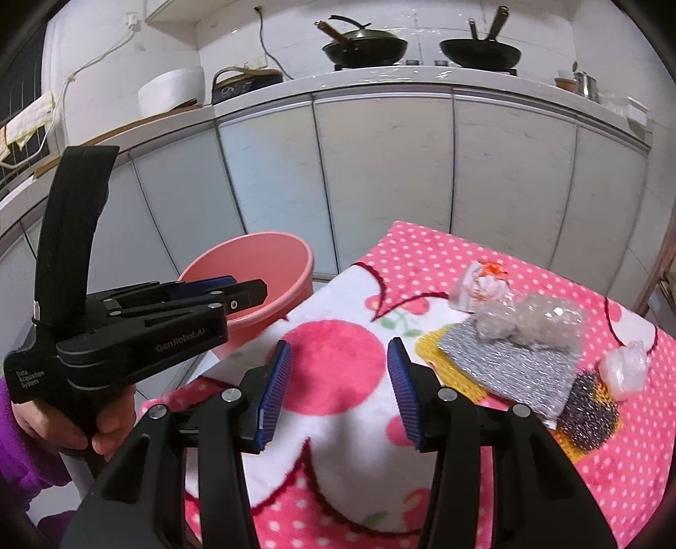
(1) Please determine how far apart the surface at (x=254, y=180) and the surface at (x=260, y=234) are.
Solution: I get 21 inches.
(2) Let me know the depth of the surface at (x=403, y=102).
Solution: 22 inches from the camera.
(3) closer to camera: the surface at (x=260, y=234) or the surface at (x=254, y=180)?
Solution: That's the surface at (x=260, y=234).
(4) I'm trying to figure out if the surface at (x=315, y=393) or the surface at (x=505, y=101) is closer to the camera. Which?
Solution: The surface at (x=315, y=393).
